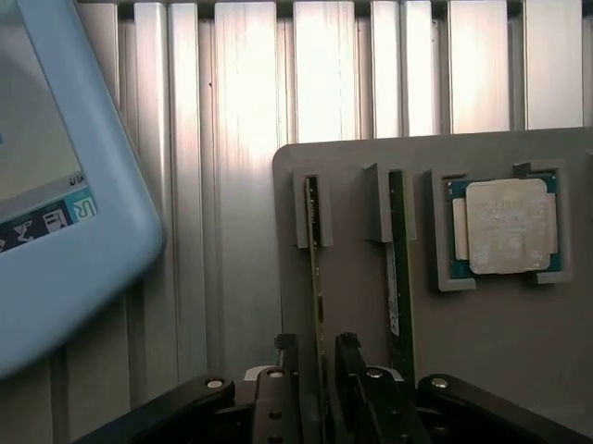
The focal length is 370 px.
- Give a pixel on a square silver processor chip, and its distance along the optical axis in mm.
- 504,228, 167 millimeters
- distance camera the surface at 489,280
- About 181 millimeters from the camera.
- How far off is the surface at 474,79 from whoever took this picture?
- About 187 millimeters.
- At which pixel can you see the light-blue tablet, and how far away, in mm?
- 66,193, 147 millimeters
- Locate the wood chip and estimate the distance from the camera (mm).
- This photo doesn't show any wood chip.
